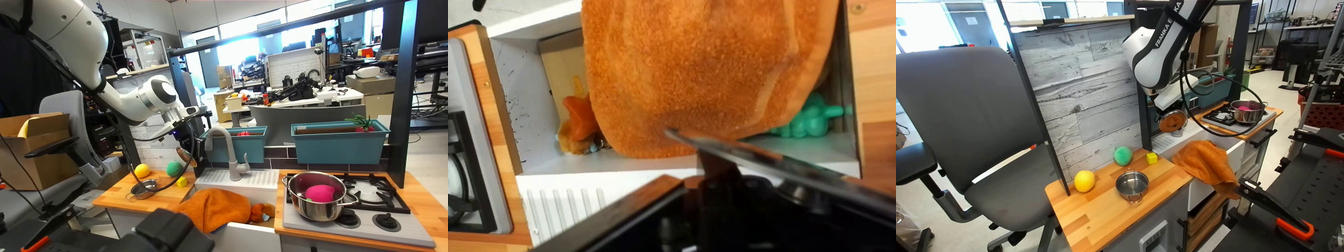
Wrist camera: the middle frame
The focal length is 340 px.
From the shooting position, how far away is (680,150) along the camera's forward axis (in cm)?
30.3

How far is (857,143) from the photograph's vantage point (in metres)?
0.236

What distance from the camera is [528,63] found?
41.0 cm

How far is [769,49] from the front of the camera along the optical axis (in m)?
0.230

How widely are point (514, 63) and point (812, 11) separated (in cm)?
32.0

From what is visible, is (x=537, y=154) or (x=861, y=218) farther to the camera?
(x=537, y=154)

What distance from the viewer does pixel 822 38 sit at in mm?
238

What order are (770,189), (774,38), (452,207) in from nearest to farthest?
1. (770,189)
2. (774,38)
3. (452,207)

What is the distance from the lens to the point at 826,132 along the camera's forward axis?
0.293 meters

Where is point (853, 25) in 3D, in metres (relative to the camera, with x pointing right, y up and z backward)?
(0.117, 0.065, -0.224)

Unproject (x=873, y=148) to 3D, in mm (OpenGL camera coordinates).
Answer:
(136, -15, -230)

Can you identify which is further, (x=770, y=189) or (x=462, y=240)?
(x=462, y=240)

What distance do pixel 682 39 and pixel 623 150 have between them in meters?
0.142

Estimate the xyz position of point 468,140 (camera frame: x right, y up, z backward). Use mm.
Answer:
(-220, -15, -358)

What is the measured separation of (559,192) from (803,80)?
0.259m

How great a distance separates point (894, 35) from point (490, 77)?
14.31 inches

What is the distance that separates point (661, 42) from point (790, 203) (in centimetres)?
14.6

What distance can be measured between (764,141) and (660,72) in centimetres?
12.9

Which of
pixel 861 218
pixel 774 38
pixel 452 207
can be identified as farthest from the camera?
pixel 452 207

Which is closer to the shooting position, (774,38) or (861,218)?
(861,218)

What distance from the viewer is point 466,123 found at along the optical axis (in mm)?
358

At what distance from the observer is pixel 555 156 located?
16.59 inches

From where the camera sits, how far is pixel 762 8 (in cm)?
22.4
